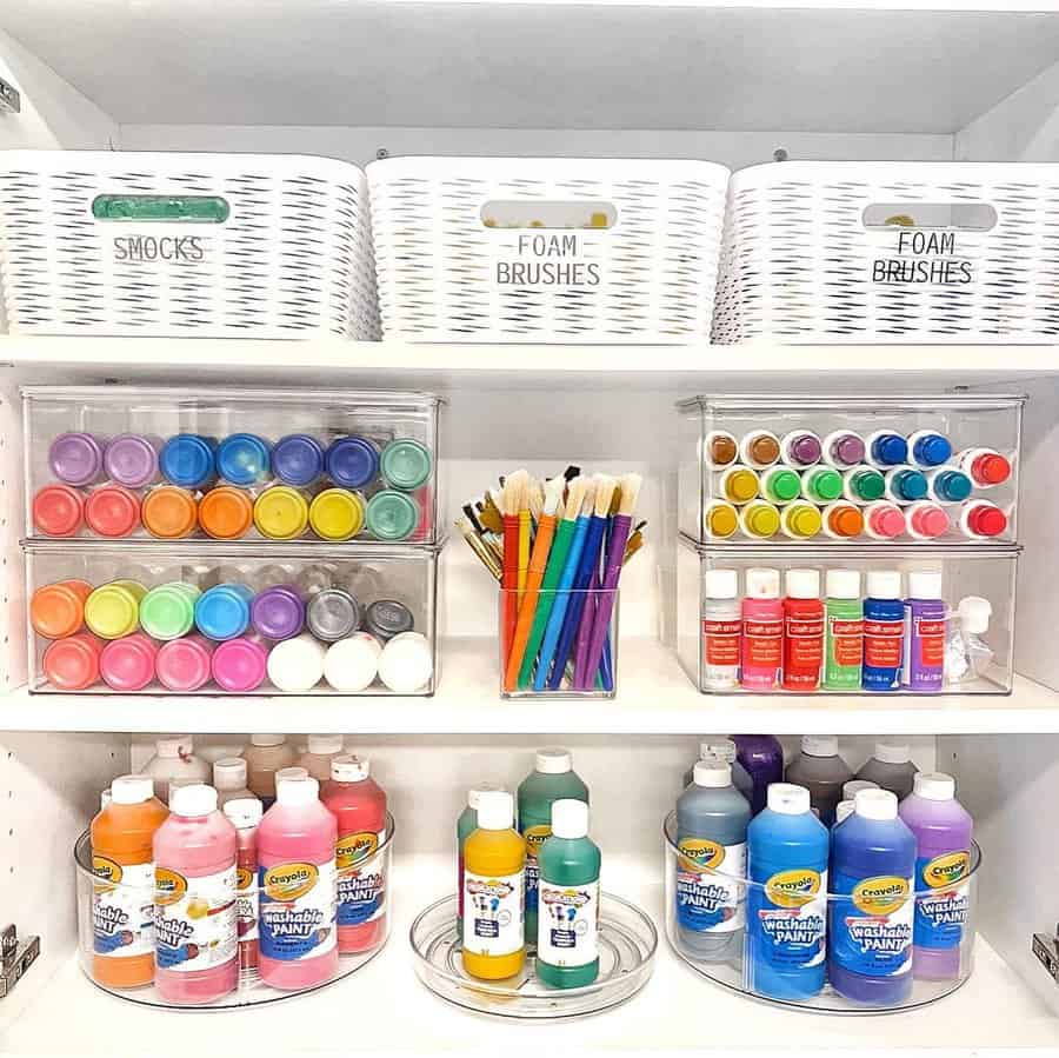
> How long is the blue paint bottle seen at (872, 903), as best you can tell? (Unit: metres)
Approx. 0.19 m
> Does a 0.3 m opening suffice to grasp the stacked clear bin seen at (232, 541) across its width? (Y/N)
N
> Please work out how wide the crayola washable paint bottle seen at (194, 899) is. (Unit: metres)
Approx. 0.07 m
